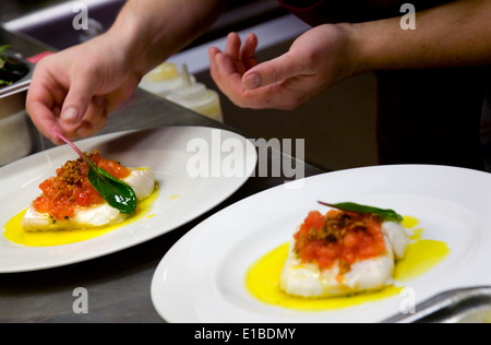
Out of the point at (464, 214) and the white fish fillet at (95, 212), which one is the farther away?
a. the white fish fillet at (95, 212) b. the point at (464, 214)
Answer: a
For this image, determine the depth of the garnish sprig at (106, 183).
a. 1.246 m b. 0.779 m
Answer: b
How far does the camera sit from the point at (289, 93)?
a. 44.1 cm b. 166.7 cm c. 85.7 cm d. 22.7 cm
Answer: c
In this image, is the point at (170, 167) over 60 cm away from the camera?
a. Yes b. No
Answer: a
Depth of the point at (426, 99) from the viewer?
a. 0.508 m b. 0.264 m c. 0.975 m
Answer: c
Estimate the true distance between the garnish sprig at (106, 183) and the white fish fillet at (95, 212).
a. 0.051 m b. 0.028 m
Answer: b
